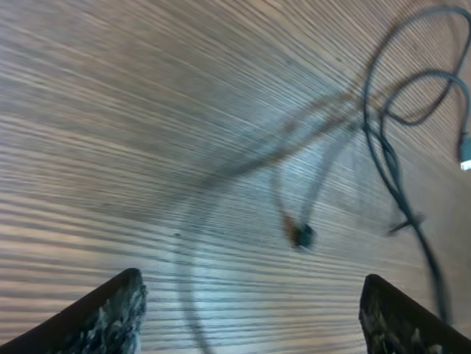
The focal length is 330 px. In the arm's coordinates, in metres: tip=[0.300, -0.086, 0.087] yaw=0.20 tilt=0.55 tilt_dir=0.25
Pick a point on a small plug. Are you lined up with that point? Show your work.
Small plug: pixel (466, 143)
Going straight down, the gripper lands at: (153, 163)
Offset right in the image ~ 0.327 m
Offset up in the image ~ -0.047 m (measured parallel to the ground, though from here the point appears above the landing spot)
Image right, in the arm's axes = (cos(yaw), sin(yaw)) = (cos(0.20), sin(0.20)) = (0.980, 0.199)
Image up, in the arm's axes = (-sin(yaw), cos(yaw)) = (-0.199, 0.980)
Move = offset right * image right + offset up * image up = 0.327 * (0.980, 0.199) + (-0.047) * (-0.199, 0.980) = (0.330, 0.019) m
Goal = tip + move = (0.300, -0.086) + (0.330, 0.019) = (0.630, -0.067) m
Distance to move = sqrt(0.330**2 + 0.019**2) = 0.331 m
Lined up (within 0.02 m)? 0.331 >= 0.02, so no
